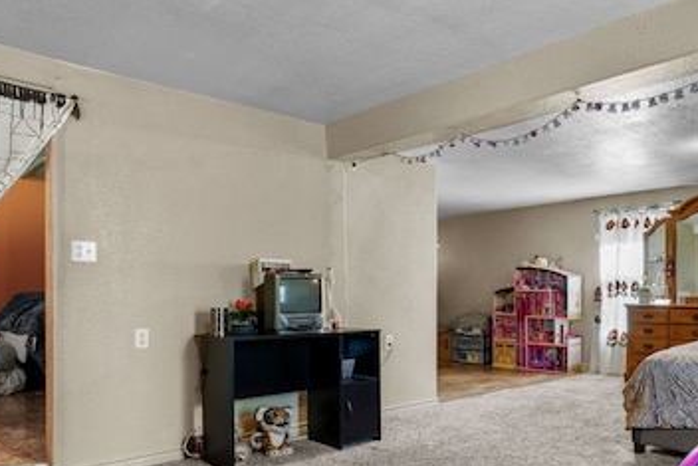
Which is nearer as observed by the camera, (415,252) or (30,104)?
(30,104)

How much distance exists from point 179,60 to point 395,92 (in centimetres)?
117

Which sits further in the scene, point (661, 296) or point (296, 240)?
point (661, 296)

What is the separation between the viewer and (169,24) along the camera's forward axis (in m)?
2.85

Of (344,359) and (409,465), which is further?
(344,359)

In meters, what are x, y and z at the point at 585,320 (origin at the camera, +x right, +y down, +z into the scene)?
(2.86, 1.05, 6.64)

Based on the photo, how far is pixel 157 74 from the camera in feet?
11.5

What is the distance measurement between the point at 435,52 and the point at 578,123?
1.43 metres

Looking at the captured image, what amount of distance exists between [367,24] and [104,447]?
8.41 ft

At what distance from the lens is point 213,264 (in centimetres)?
377

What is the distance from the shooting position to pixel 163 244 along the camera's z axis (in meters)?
3.61

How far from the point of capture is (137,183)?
11.7 feet

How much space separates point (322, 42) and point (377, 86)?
0.63 m

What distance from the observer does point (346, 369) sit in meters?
3.76

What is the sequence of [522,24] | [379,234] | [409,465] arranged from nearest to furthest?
[522,24] < [409,465] < [379,234]

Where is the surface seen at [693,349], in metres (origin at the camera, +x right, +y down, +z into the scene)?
(2.06, 0.69, 3.18)

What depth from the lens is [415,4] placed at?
2508 mm

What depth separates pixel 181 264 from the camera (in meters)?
3.66

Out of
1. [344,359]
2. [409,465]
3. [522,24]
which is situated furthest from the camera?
[344,359]

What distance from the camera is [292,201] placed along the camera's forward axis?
4120 millimetres

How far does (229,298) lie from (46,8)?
5.73 ft

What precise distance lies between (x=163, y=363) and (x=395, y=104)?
2.07 m

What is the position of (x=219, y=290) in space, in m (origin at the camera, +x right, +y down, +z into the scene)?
(-0.77, 0.37, 3.77)
